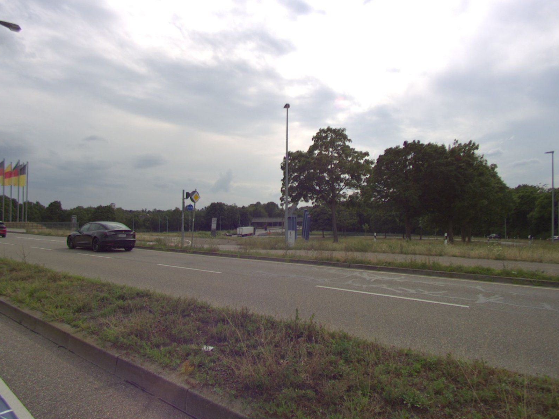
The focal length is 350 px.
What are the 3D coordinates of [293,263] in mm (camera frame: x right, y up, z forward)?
(518, -1948, 13050)

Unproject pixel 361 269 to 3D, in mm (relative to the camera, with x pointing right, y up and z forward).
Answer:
(2652, -1911, 11643)

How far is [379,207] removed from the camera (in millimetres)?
37526

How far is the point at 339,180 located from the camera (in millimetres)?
29632

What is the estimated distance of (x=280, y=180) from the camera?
36.7 meters

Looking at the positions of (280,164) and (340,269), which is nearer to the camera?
(340,269)

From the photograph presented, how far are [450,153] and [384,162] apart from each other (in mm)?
7198

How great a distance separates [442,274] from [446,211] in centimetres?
3968

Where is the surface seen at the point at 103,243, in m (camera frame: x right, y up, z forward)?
(-7.91, -1.51, 15.17)

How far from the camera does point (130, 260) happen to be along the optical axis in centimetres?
1267

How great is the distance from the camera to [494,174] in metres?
55.8

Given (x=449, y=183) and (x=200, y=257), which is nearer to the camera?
(x=200, y=257)

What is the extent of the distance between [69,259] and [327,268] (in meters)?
9.53

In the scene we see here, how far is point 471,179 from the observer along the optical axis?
37.3 m

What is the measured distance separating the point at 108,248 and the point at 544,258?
56.3 ft

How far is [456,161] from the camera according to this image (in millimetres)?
37757

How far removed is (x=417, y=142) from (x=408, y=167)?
3.16 m

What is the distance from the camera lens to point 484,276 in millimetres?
9880

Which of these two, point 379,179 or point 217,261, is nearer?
point 217,261

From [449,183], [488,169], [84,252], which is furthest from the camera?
[488,169]

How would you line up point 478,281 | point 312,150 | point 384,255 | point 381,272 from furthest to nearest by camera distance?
point 312,150
point 384,255
point 381,272
point 478,281

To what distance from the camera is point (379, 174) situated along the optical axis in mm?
38049

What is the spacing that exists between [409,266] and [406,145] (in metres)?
29.4
